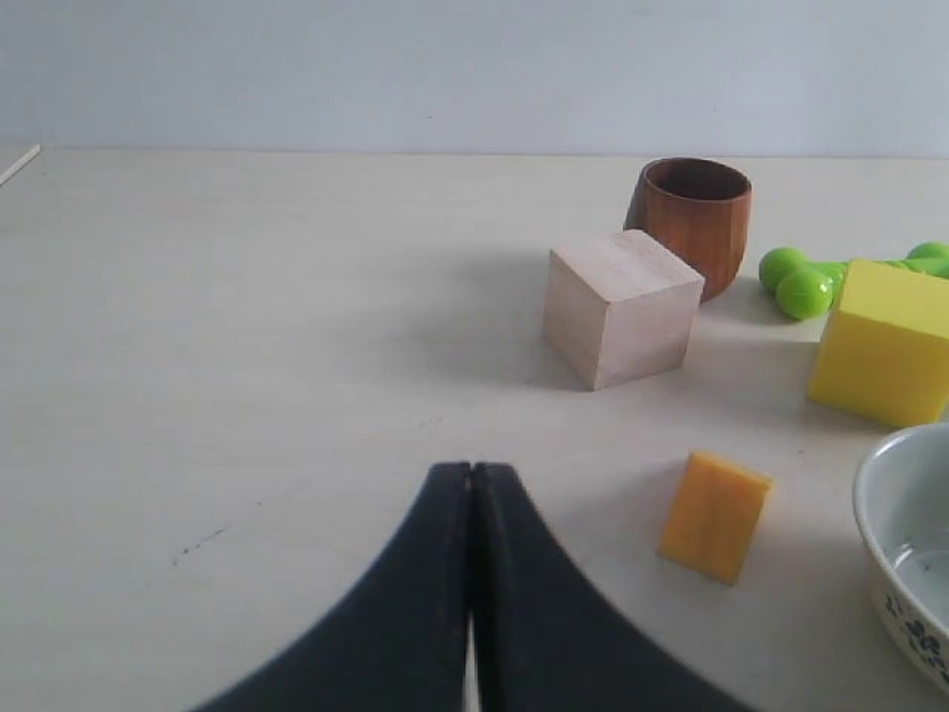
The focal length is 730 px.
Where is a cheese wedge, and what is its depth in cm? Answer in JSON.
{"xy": [715, 515], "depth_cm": 30.0}
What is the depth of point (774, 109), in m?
0.660
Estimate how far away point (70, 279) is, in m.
0.497
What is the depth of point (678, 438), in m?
0.374
